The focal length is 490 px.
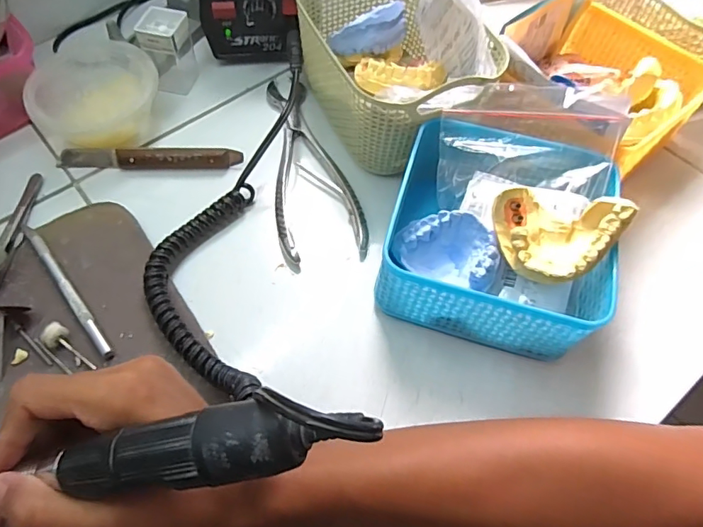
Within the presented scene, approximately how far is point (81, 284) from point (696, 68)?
1.583ft

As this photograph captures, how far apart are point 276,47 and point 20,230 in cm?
26.8

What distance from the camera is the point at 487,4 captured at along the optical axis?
1.710 ft

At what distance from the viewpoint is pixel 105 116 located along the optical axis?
1.226 ft

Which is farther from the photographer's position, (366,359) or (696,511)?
(366,359)

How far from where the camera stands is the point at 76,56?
1.327 ft

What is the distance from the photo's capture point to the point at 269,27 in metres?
0.428

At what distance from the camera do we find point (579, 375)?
326 millimetres

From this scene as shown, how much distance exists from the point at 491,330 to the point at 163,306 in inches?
8.32

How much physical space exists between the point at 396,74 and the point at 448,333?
0.656 ft

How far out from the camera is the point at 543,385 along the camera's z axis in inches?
12.77

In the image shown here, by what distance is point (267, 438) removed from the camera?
0.170 meters

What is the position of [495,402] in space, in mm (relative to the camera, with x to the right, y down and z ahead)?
(88, 87, 317)

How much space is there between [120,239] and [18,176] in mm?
112

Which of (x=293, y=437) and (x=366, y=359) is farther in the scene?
(x=366, y=359)

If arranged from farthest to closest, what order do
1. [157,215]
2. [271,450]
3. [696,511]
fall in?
1. [157,215]
2. [696,511]
3. [271,450]

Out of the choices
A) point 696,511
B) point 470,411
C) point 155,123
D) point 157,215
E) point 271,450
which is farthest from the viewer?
point 155,123

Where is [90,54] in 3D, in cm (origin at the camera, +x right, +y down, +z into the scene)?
(-23.0, -18.4, 41.4)

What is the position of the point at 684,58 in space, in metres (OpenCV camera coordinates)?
(0.253, -0.157, 0.403)

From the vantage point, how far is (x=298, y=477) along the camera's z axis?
235 millimetres

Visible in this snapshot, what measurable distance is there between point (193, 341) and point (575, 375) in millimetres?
243

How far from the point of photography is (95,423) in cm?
20.5

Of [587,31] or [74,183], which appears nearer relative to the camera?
[74,183]
